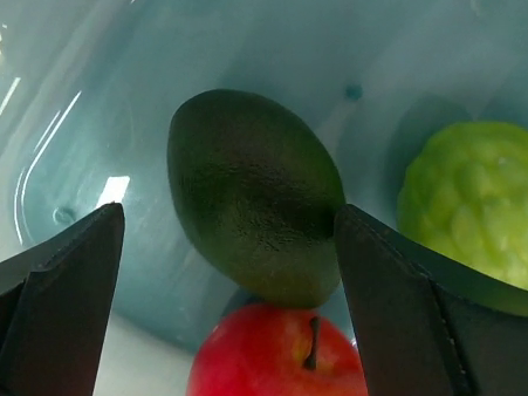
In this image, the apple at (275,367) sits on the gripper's right.
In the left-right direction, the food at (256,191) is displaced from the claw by 1.0 cm right.
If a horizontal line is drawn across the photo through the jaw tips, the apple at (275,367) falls below it.
